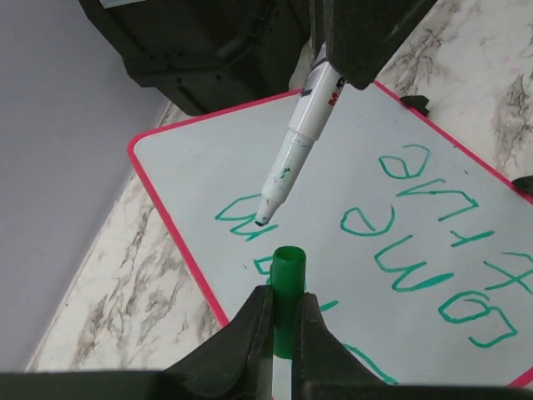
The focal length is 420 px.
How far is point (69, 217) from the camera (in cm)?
59.2
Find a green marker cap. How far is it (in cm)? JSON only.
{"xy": [287, 273], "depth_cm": 13.7}
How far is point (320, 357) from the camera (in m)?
0.089
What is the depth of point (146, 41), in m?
0.488
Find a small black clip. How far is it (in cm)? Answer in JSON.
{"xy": [529, 184], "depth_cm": 36.1}
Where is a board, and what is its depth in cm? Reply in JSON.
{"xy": [447, 279], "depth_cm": 30.2}
